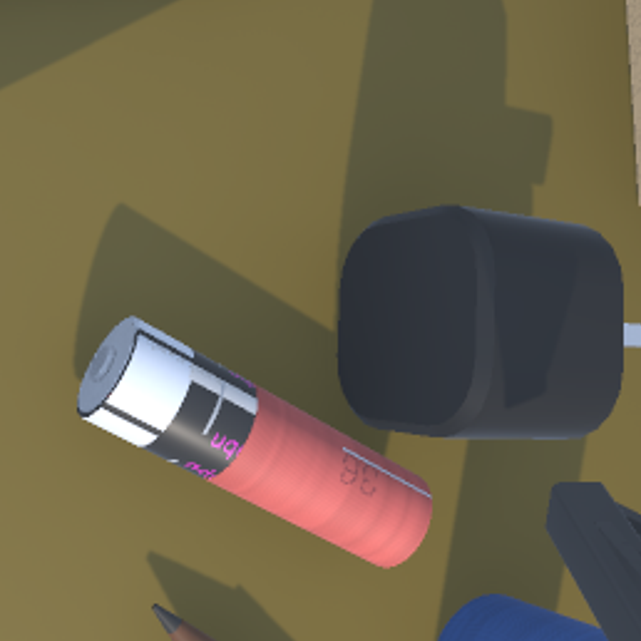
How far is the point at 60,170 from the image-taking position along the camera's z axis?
0.152m

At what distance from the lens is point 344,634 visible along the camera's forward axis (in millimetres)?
181

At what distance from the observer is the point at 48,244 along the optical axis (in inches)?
5.94

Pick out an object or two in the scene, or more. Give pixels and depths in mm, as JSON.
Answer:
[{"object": "plug", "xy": [483, 326], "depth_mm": 147}, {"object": "battery", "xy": [252, 443], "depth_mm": 151}]

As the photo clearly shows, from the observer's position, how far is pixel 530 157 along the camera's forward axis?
0.210 meters

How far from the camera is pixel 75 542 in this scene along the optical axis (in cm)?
15.3

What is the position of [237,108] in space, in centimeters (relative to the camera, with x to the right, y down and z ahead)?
(-1.6, -4.0, 17.1)

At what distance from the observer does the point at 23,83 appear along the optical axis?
0.149m

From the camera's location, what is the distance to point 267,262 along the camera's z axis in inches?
6.83

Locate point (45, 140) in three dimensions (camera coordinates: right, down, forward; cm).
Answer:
(-4.7, -3.1, 15.1)

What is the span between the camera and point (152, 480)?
0.526 ft
